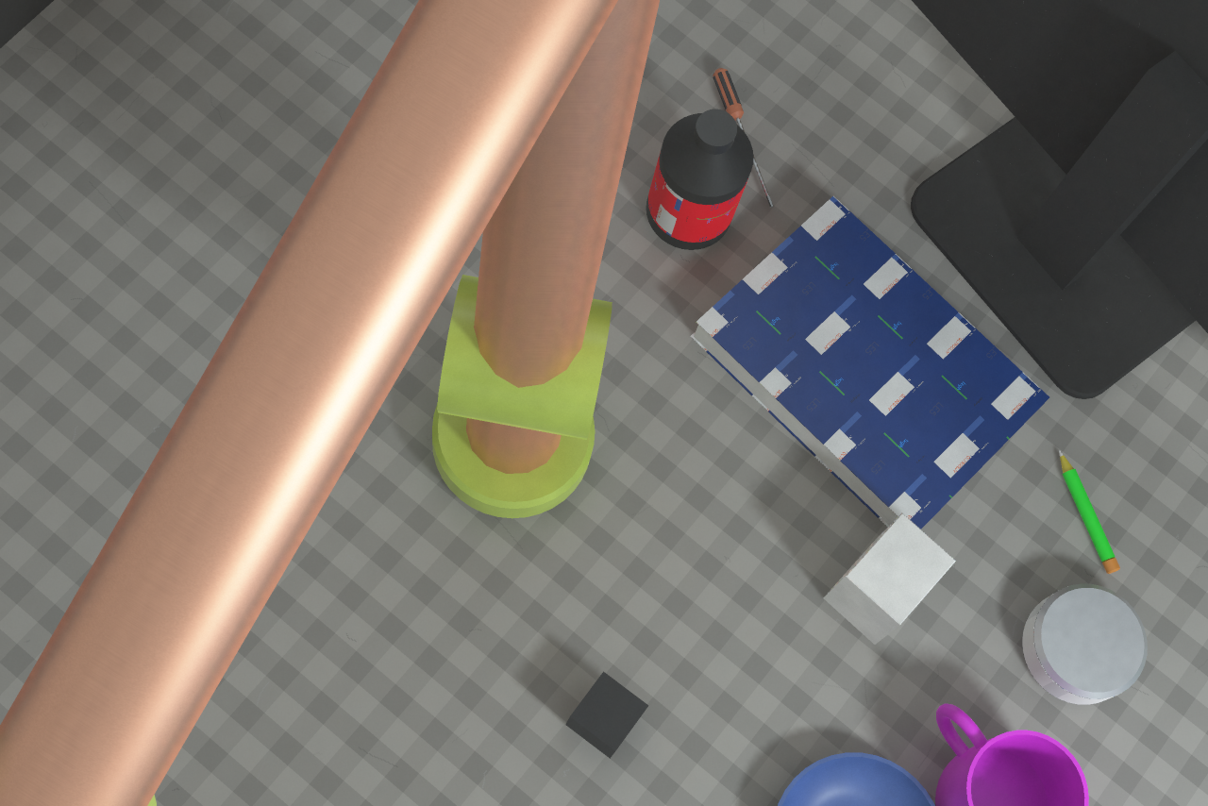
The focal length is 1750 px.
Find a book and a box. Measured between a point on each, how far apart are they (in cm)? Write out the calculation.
Book: pixel (868, 366), depth ≈ 132.4 cm
Box: pixel (889, 579), depth ≈ 122.8 cm
Offset in the image plane ≈ 15.2 cm
Depth offset = 132.4 - 122.8 = 9.6 cm
Distance = √(offset in the image plane² + depth offset²) = √(15.2² + 9.6²) = 18.0 cm
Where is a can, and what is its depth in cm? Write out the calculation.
Location: (1084, 644)
Opposite edges: (1032, 676), (1136, 613)
Size in pixels = √((1136 - 1032)² + (676 - 613)²) = 122 px
Physical size ≈ 8.9 cm
Depth = focal length · physical size / size in pixels = 1750 · 8.9 / 122 = 127.7 cm
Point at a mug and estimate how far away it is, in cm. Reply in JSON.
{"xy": [1006, 768], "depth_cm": 126.4}
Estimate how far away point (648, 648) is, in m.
1.271
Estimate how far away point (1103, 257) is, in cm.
139.8
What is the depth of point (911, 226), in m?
1.401
